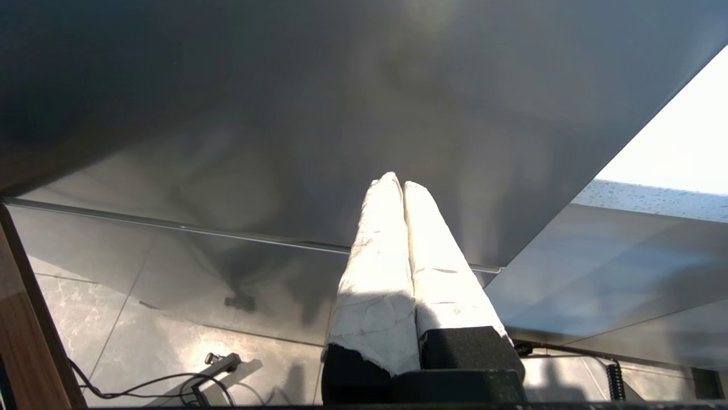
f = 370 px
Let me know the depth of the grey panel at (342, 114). I'd estimate 9.2 inches.
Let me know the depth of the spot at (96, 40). I'd estimate 8.5 inches.
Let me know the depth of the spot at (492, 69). I'd estimate 7.5 inches.
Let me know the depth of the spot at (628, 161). I'd estimate 11.3 inches.
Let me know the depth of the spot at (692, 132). I'd estimate 11.4 inches.
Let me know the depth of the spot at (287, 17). I'd estimate 7.2 inches.
